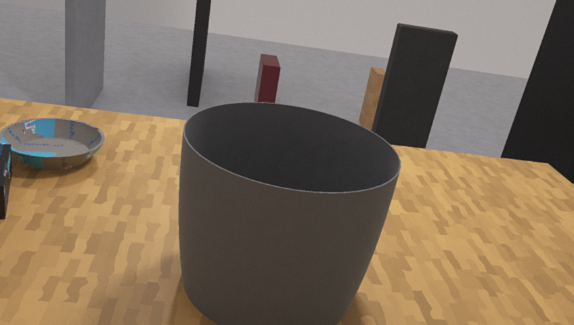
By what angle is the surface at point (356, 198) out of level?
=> 89 deg
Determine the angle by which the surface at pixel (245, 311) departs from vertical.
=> 8 deg
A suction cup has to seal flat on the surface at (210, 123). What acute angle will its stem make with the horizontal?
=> 0 deg
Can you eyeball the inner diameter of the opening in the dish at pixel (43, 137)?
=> 4.8 in
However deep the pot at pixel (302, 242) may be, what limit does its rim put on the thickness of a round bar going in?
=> 7.8 in
